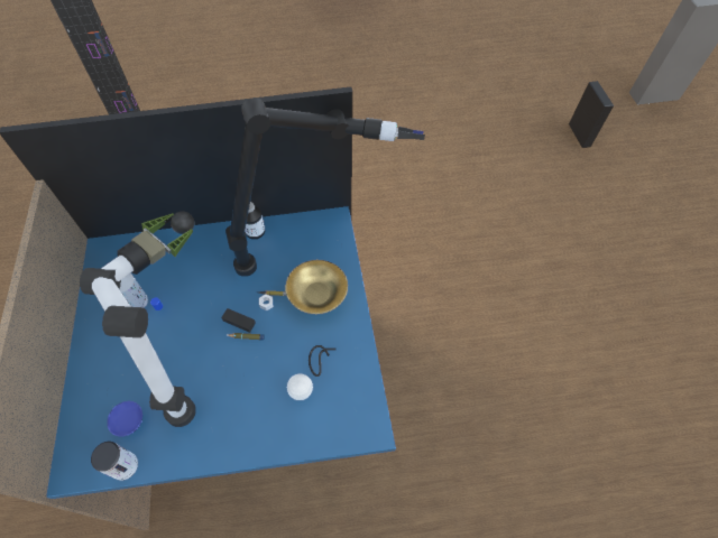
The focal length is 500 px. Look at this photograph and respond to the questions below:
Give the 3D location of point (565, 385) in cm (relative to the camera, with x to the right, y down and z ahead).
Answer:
(84.1, 47.8, 210.8)

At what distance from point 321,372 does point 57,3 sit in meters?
1.760

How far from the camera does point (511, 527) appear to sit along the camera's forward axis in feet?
5.968

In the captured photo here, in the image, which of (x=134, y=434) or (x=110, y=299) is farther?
(x=134, y=434)

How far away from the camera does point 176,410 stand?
45.22 inches

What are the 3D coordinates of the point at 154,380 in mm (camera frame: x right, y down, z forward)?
(-451, 246, 1062)

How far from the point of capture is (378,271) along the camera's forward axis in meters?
2.380

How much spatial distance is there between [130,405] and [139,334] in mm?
443

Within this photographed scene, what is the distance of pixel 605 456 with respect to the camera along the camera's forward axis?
1961 mm

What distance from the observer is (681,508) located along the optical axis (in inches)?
73.79

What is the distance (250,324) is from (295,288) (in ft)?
0.558

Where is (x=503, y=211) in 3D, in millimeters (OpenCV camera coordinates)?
(724, -291, 2590)

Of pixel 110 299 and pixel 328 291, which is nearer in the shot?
pixel 110 299

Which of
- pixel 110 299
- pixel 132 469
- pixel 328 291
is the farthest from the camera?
pixel 328 291

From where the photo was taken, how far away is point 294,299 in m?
1.429

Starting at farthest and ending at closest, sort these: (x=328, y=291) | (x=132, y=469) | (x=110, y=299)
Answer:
(x=328, y=291) > (x=132, y=469) > (x=110, y=299)

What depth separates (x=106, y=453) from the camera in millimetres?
1094

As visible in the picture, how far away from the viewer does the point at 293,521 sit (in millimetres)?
1800

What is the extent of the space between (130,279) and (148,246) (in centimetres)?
25.7

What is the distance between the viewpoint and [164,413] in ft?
4.043

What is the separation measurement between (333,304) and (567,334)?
1270 mm

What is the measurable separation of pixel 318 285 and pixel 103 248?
0.705 m

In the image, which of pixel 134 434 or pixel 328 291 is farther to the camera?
pixel 328 291
